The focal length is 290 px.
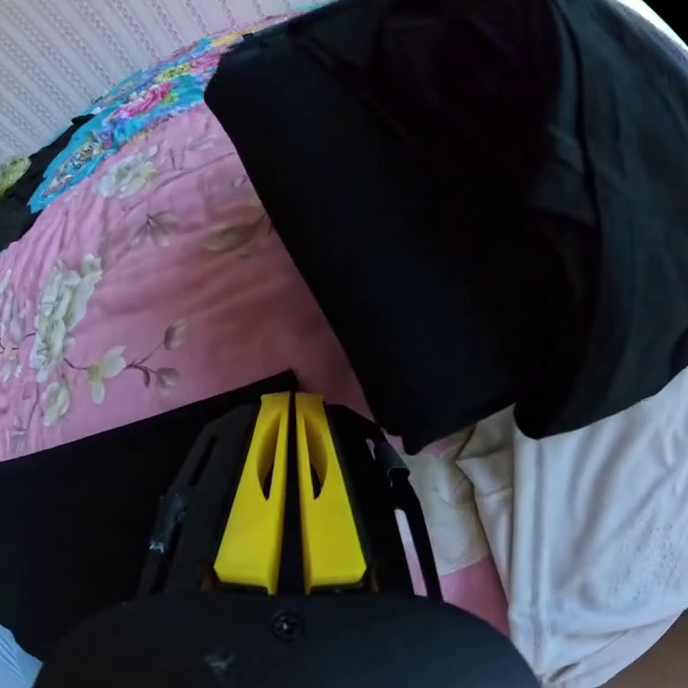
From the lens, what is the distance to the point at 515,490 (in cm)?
15.9

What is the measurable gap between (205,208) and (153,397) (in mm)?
234

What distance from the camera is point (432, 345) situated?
11.5 cm

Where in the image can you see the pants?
(78, 521)

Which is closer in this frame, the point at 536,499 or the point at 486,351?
the point at 486,351

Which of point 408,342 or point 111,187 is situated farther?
point 111,187

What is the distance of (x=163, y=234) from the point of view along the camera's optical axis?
12.40 inches

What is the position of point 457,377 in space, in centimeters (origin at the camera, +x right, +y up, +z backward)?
(4.6, -1.2, -11.6)

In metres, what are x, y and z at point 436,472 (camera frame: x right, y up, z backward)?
(0.067, -0.085, -0.188)

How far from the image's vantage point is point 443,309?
11.4 cm

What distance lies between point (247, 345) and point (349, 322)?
0.14 metres

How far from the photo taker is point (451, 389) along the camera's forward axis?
0.12 metres

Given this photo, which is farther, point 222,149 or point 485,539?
point 222,149

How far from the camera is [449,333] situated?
114mm

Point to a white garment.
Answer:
(645, 511)

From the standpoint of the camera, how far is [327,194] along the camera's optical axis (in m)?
0.11

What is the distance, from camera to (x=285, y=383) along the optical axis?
0.710ft

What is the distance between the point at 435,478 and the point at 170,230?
385 millimetres

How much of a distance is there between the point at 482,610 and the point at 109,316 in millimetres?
469
